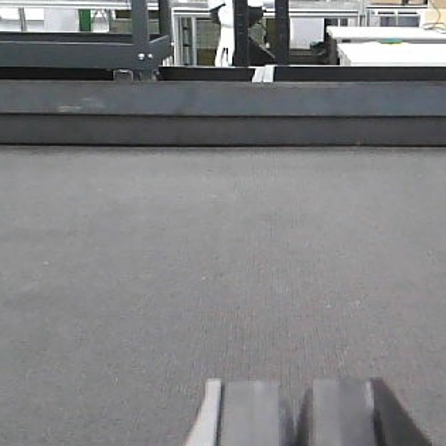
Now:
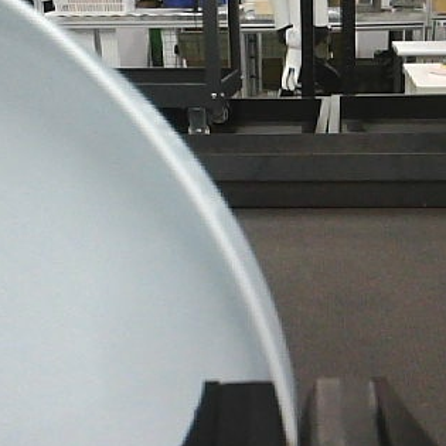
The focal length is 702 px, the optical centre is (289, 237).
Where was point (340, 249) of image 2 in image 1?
[270, 178]
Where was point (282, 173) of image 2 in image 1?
[208, 104]
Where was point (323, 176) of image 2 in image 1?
[252, 109]
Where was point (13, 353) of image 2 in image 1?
out of view
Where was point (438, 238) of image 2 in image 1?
[372, 170]
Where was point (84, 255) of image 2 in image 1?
out of view
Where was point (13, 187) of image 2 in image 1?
out of view
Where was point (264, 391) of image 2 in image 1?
on the gripper
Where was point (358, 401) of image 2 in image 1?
on the gripper
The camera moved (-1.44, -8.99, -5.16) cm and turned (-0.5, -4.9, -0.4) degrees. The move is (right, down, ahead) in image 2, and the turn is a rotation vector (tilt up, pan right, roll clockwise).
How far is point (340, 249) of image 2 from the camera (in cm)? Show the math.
Same point in image 1: (270, 178)
Lens distortion: small
Corrected for the turn = (270, 178) rotated by (0.5, 4.9, 0.4) degrees = (331, 172)
Disparity in y = 172 - 249 = -77 px
Pixels from centre = 172 - 237 = -65 px
Depth = (focal length · move down - pixels from centre · move ahead) / disparity = (702 · (-8.99) - (-65) · (-5.16)) / (-77) = (-6310.98 - 335.4) / (-77) = -6646.38 / (-77) = 86.3 cm
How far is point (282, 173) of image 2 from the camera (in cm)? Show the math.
Same point in image 1: (208, 104)
Lens distortion: small
Corrected for the turn = (208, 104) rotated by (0.5, 4.9, 0.4) degrees = (269, 98)
Disparity in y = 98 - 173 = -75 px
Pixels from centre = 98 - 237 = -139 px
Depth = (focal length · move down - pixels from centre · move ahead) / disparity = (702 · (-8.99) - (-139) · (-5.16)) / (-75) = (-6310.98 - 717.24) / (-75) = -7028.22 / (-75) = 93.7 cm
